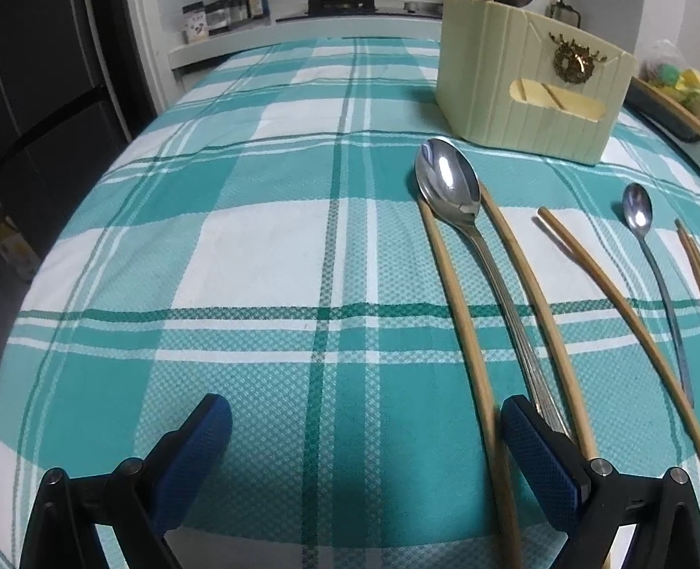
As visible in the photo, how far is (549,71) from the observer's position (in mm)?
167

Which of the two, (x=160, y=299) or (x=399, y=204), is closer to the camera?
(x=160, y=299)

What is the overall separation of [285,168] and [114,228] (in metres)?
0.139

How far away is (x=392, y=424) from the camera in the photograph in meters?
0.109

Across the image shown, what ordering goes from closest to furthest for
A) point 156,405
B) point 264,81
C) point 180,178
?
point 156,405
point 180,178
point 264,81

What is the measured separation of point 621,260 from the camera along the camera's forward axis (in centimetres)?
15.4

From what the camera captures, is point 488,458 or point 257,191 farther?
point 257,191

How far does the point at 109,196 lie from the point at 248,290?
0.666 feet

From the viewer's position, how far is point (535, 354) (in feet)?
0.399

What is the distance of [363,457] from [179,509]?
65mm

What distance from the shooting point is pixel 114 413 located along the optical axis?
111mm

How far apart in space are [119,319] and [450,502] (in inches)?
7.05

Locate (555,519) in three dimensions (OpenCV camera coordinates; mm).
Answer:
(54, 61, 55)

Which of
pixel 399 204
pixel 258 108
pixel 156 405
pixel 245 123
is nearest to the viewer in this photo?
pixel 156 405

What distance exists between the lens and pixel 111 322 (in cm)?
14.2

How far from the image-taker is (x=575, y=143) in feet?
0.700

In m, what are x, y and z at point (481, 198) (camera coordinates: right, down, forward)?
(0.082, -0.056, 0.188)

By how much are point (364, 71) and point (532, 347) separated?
407 mm

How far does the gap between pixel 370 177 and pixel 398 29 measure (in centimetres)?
58.0

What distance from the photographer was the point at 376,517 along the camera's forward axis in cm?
8.7

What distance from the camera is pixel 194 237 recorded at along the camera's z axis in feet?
0.583

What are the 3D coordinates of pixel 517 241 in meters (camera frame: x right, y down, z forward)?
(0.094, -0.026, 0.165)

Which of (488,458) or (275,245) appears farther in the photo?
(275,245)
